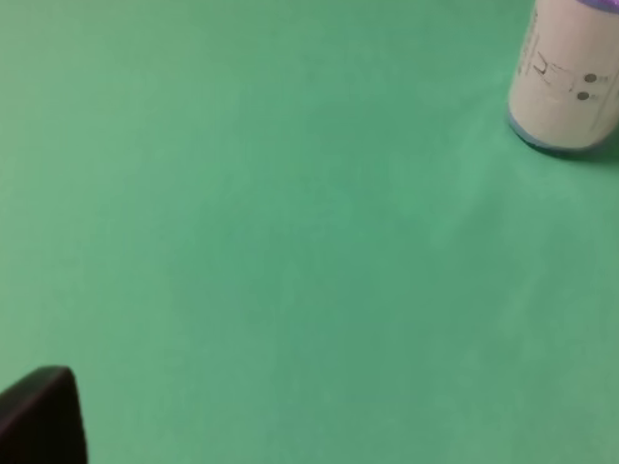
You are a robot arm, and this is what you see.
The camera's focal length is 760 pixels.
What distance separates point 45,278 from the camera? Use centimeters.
Approx. 38.3 cm.
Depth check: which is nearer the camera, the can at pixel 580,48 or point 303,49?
The can at pixel 580,48.
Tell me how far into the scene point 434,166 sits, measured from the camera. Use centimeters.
Approx. 42.0 cm.
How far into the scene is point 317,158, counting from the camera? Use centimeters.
Approx. 42.5 cm.
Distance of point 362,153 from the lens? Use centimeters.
Approx. 42.6 cm.
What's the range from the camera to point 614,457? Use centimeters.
Approx. 32.5 cm.
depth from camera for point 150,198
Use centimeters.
Approx. 41.1 cm.
